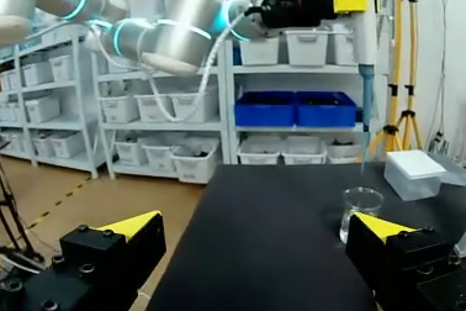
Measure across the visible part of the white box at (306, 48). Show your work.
True span ≈ 24.2 cm
Endpoints: (289, 48), (326, 48)
Span in pixels = 326 - 289 = 37 px
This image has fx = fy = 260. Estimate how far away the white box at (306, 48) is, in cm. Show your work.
Distance = focal length * true span / span in pixels = 260 * 24.2 / 37 = 170.1 cm
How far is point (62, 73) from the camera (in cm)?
191.4
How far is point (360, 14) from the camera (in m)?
0.272
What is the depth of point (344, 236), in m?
0.387
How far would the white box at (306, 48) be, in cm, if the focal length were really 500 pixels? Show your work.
Distance = focal length * true span / span in pixels = 500 * 24.2 / 37 = 327.0 cm
